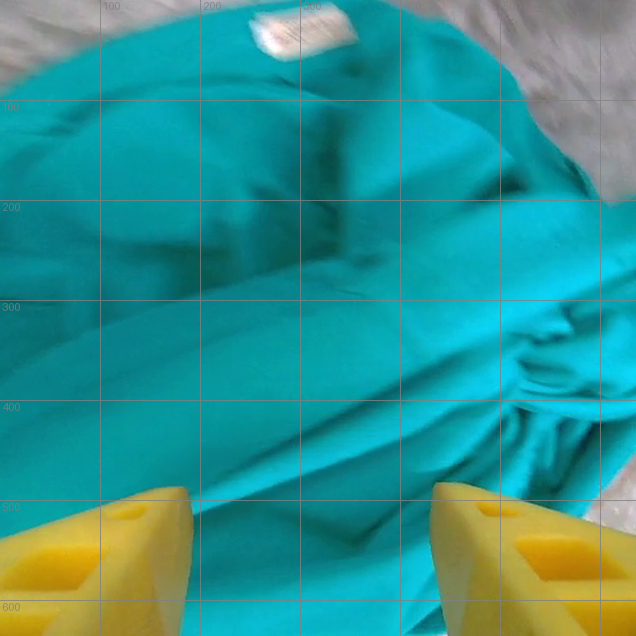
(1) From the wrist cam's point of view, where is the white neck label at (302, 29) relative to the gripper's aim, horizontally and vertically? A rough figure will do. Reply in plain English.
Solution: To face the white neck label at (302, 29) head-on, the hand should translate 3 millimeters to the left and 88 millimeters up.
